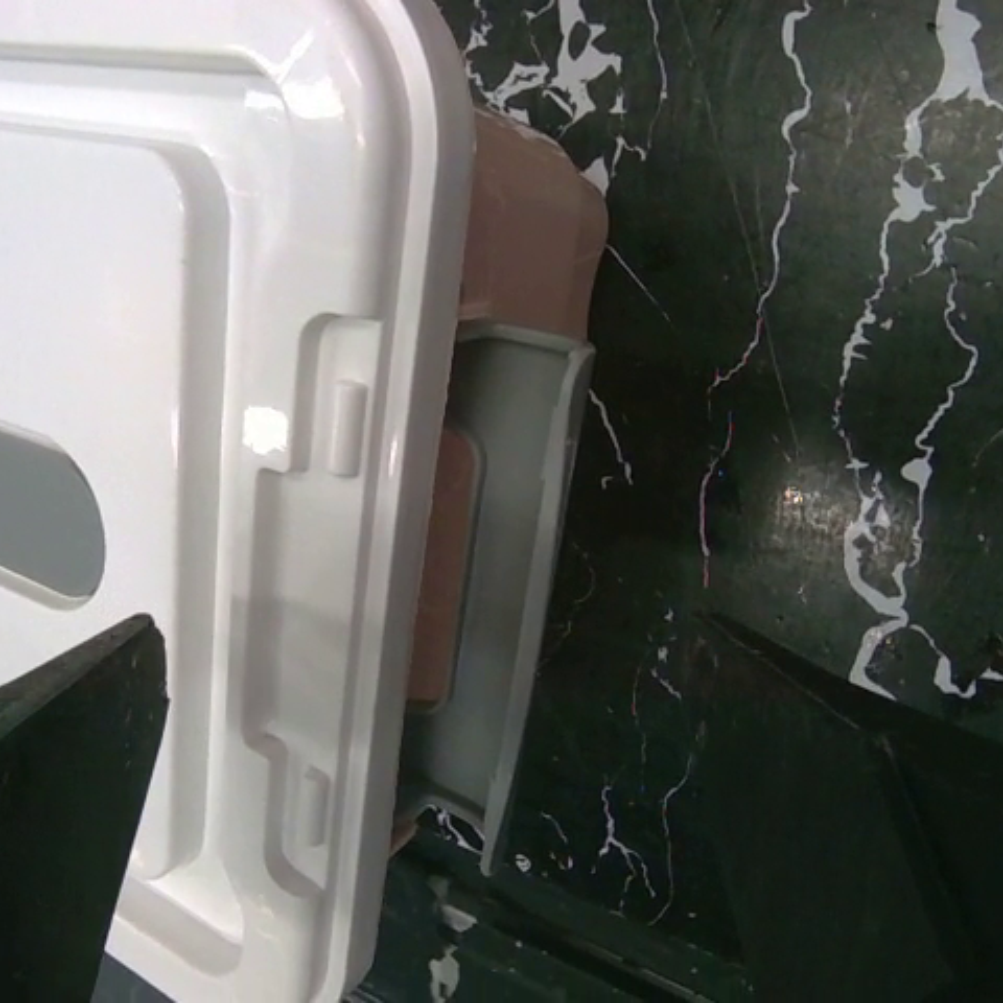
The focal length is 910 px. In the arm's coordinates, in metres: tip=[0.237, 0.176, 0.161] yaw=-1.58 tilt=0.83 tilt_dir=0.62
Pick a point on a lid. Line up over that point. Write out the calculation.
Lid: at (32, 245)
Spot straight below the gripper: (502, 583)
Error right in the image ≈ -0.079 m
Error up in the image ≈ 0.062 m
Image right, in the arm's axes = (cos(yaw), sin(yaw)) = (cos(-1.58), sin(-1.58)) = (-0.009, -1.000)
Image up, in the arm's axes = (-sin(yaw), cos(yaw)) = (1.000, -0.009)
Move = error right × image right + error up × image up = -0.079 × (-0.009, -1.000) + 0.062 × (1.000, -0.009) = (0.063, 0.078) m
Target = tip + move = (0.237, 0.176) + (0.063, 0.078) = (0.300, 0.254) m
Length of the move = √(0.063² + 0.078²) = 0.100 m
Already lined up (within 0.02 m)? 0.100 ≥ 0.02, so no
